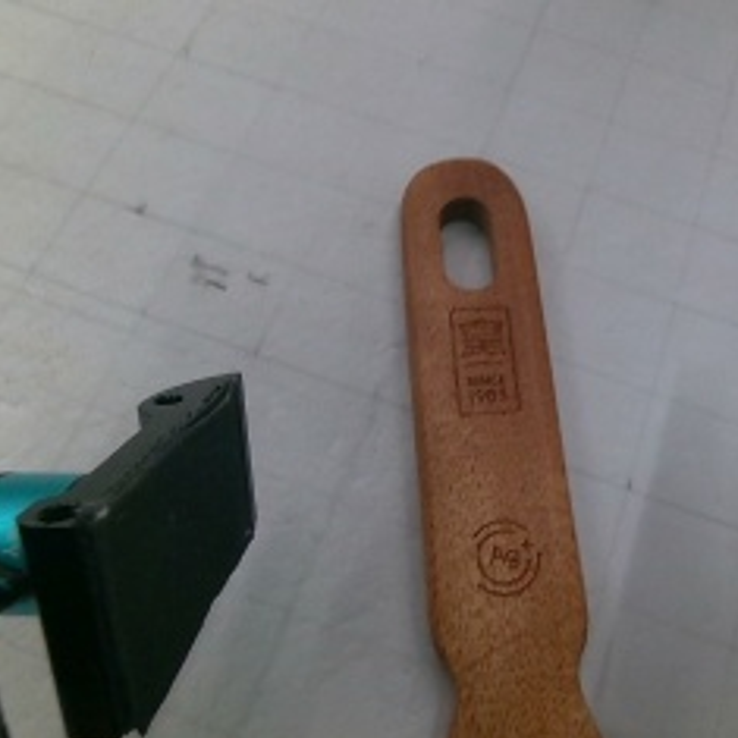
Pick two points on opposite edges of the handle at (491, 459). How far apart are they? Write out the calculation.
Actual size ≈ 2.4 cm
Edges: (420, 468), (560, 452)
Size in pixels = √((560 - 420)² + (468 - 452)²) = 141 px
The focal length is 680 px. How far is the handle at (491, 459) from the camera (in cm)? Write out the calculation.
Depth = focal length × actual size / size in pixels = 680 × 2.4 / 141 = 11.6 cm
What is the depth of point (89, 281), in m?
0.130
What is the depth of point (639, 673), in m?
0.112
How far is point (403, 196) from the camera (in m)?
0.134
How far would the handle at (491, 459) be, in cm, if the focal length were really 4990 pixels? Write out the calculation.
Depth = focal length × actual size / size in pixels = 4990 × 2.4 / 141 = 84.9 cm
